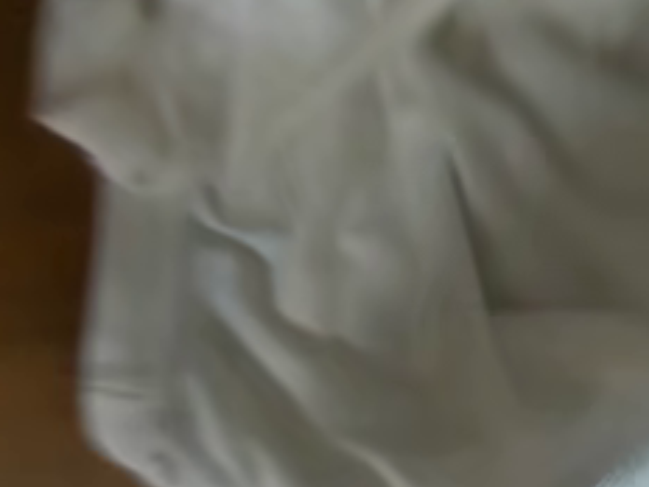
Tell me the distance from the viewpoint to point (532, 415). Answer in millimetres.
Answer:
Roughly 260 mm
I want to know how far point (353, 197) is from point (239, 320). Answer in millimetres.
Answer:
Roughly 47 mm
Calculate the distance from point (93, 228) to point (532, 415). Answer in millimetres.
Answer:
Roughly 134 mm
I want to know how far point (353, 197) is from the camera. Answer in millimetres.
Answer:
Roughly 265 mm
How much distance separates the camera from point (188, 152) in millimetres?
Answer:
Roughly 266 mm
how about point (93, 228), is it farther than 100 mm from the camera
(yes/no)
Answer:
Yes
